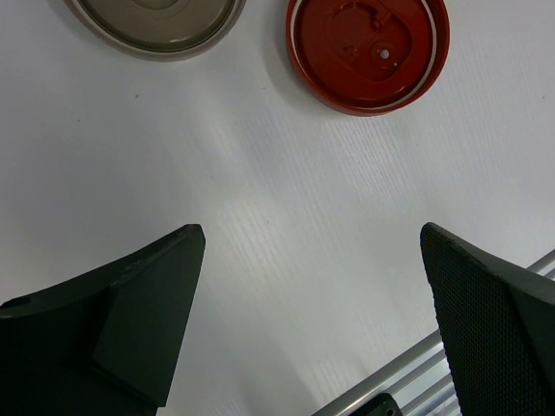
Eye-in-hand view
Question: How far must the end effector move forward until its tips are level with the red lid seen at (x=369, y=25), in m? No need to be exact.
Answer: Roughly 0.18m.

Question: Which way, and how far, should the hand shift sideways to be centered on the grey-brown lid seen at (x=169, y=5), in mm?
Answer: Left: 90mm.

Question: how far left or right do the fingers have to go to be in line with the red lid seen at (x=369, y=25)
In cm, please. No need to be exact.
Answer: Right: 4cm.

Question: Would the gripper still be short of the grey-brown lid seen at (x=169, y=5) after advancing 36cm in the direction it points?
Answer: No.

